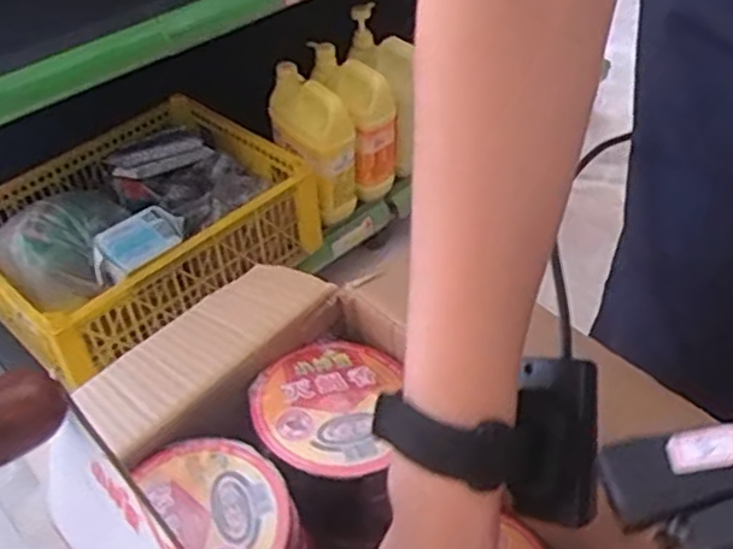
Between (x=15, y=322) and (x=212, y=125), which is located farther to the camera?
(x=212, y=125)

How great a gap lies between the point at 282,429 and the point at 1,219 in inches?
30.13

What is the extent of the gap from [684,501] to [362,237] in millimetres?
982

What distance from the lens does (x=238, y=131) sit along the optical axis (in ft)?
3.883

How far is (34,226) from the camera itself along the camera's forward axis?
3.105 ft

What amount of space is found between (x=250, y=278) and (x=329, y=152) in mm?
576

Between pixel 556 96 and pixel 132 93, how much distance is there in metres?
0.953

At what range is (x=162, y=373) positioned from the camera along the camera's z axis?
457 mm

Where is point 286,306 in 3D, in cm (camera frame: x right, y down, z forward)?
(-4.8, 1.9, 46.5)

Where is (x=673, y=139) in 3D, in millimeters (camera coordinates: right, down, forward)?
(173, -77, 443)

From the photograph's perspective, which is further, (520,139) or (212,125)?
(212,125)

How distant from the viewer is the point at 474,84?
273mm

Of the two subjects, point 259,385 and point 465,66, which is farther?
point 259,385

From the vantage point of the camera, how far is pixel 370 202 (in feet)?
3.973

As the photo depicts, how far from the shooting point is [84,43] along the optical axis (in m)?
0.785

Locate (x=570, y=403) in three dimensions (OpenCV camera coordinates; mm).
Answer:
(86, 54, 329)

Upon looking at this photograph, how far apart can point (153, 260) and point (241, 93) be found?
1.360 feet

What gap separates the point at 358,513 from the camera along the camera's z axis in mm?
471

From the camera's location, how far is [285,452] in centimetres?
40.9

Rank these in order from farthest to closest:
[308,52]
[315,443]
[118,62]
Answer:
[308,52]
[118,62]
[315,443]

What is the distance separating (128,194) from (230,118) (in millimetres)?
219

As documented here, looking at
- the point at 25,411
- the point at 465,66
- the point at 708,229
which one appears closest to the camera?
the point at 465,66

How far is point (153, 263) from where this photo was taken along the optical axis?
35.87 inches
